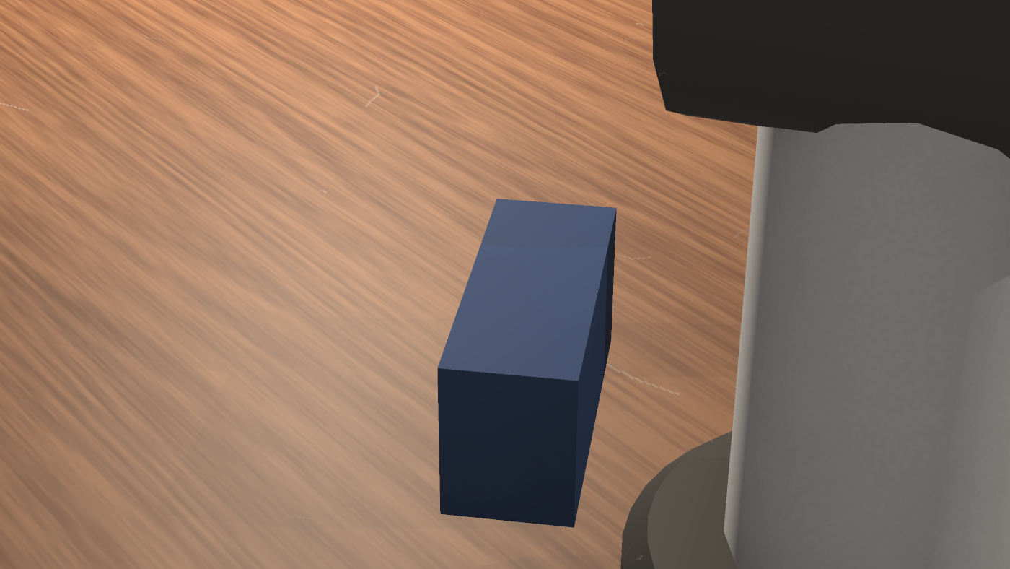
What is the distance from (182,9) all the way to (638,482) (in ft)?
0.948

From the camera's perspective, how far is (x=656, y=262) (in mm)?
427

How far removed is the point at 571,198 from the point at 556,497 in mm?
138

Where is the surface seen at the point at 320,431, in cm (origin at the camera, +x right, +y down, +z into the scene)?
(-3.9, 3.1, 36.5)

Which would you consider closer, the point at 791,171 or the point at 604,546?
the point at 791,171

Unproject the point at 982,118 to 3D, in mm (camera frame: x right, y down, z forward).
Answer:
(58, -20, 211)

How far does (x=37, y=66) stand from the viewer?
530 mm

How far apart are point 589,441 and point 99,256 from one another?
0.143m

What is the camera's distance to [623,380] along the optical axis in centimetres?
38.2

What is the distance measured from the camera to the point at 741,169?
47.1 cm

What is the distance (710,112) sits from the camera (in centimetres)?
23.0

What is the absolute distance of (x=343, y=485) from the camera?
34.9cm

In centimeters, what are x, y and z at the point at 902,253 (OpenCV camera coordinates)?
(5.2, -0.4, 22.6)

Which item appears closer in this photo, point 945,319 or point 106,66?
point 945,319

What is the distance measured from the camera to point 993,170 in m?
0.219

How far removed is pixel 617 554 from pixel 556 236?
0.238 feet

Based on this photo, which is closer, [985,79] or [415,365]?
[985,79]

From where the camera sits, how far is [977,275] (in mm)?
227

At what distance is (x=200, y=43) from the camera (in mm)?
545

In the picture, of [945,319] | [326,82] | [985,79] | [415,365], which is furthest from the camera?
[326,82]

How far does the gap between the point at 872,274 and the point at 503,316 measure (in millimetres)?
120

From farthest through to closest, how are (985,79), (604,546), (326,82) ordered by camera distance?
(326,82), (604,546), (985,79)
